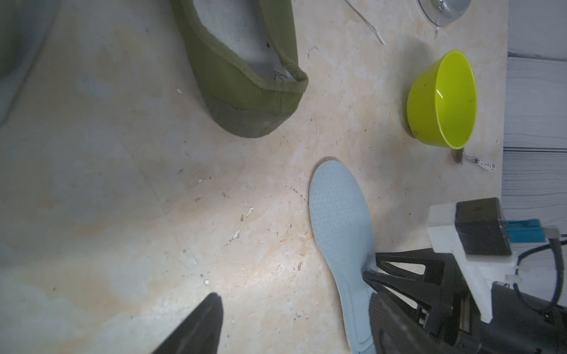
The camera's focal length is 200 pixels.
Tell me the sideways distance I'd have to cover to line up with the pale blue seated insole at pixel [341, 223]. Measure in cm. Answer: That's 6.2 centimeters to the right.
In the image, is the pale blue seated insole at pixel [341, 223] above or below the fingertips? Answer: The pale blue seated insole at pixel [341, 223] appears above the fingertips in the image.
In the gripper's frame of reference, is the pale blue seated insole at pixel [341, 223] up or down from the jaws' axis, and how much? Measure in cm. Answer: Move the gripper 5.3 centimeters down.
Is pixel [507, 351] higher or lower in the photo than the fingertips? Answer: In the photo, pixel [507, 351] appears lower than the fingertips.
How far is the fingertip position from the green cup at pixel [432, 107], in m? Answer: That's about 0.254 meters.
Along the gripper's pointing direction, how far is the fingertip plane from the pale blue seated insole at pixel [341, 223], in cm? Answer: 12.4 centimeters or so.
